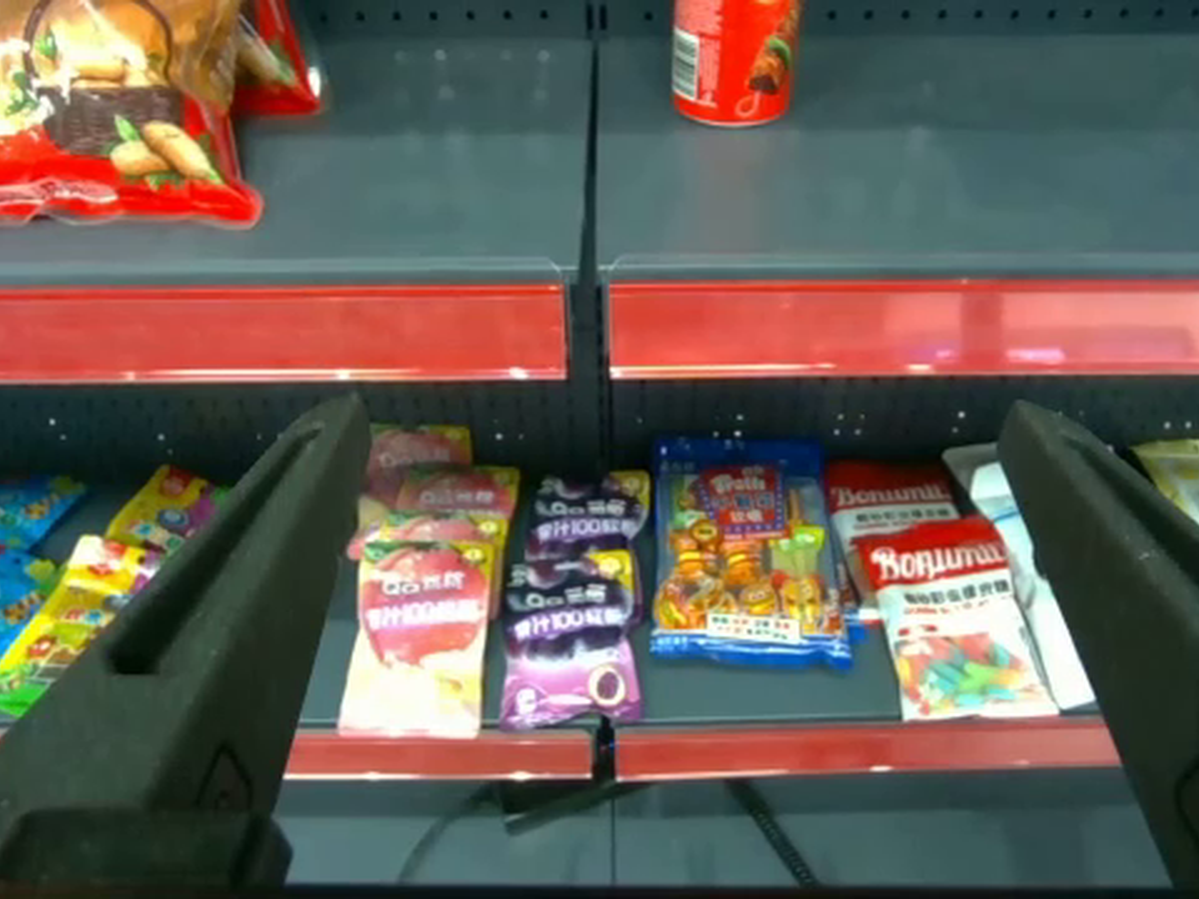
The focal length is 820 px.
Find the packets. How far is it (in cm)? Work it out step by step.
Location: (743, 563)
Edge pixels: (655, 550), (832, 554)
Size in pixels = √((832 - 655)² + (554 - 550)²) = 177 px
Real size ≈ 14.9 cm
Distance from the camera = focal length × real size / size in pixels = 820 × 14.9 / 177 = 69.0 cm
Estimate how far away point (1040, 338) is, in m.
0.341
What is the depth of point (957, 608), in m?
0.656
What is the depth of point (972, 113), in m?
0.455
